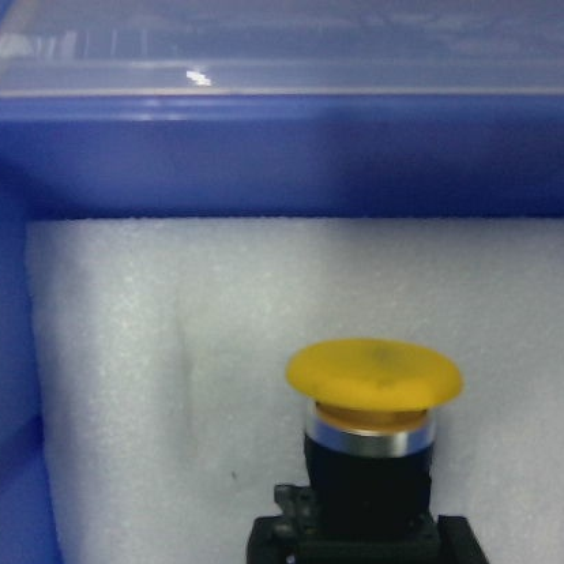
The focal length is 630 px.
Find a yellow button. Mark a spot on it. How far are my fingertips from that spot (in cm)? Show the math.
Where the fingertips would meet: at (359, 555), depth: about 16.0 cm
Yellow button: at (350, 373), depth: about 14.1 cm
Ahead = object depth - fingertip depth = 14.1 - 16.0 = -1.9 cm
Right of the fingertips: about -0.3 cm
Down from the fingertips: about -4.8 cm
Distance = sqrt(ahead^2 + right^2 + down^2) = sqrt((-1.9)^2 + (-0.3)^2 + (-4.8)^2) = 5.2 cm
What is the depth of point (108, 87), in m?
0.118
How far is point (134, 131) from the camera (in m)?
0.124
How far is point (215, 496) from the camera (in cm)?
17.0
